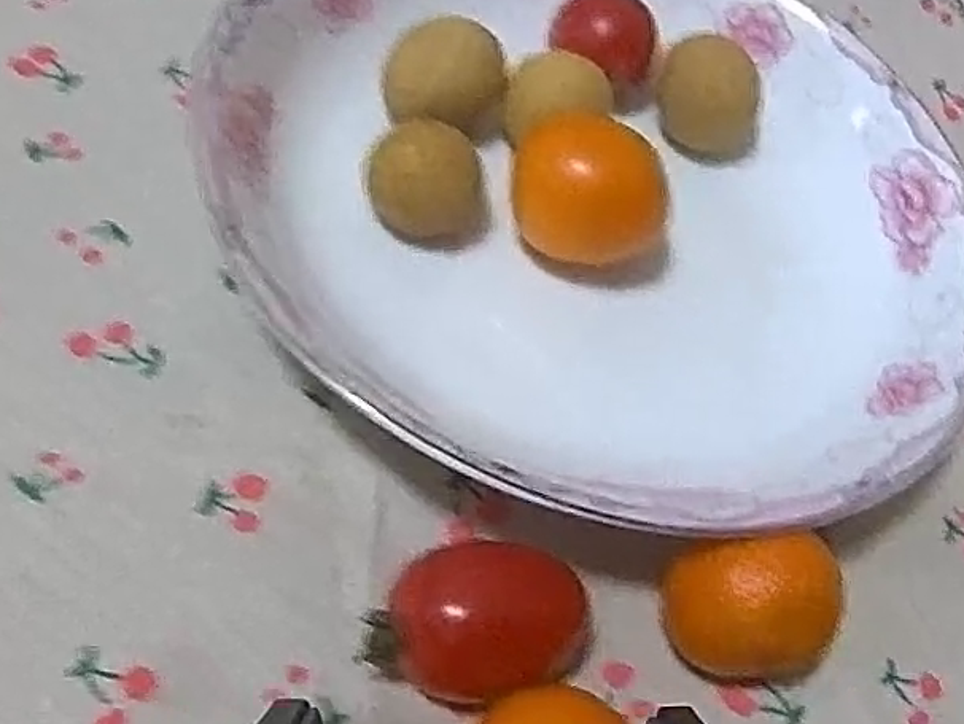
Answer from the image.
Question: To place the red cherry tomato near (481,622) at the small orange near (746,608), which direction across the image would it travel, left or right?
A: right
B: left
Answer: A: right

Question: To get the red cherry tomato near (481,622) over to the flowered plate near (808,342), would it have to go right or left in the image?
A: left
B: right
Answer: B: right

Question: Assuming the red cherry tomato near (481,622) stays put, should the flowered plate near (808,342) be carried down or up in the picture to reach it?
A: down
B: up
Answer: A: down

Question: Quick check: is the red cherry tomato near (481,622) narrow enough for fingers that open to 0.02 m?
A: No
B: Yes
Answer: A: No

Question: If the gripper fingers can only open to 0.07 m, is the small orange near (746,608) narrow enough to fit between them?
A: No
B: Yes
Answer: B: Yes

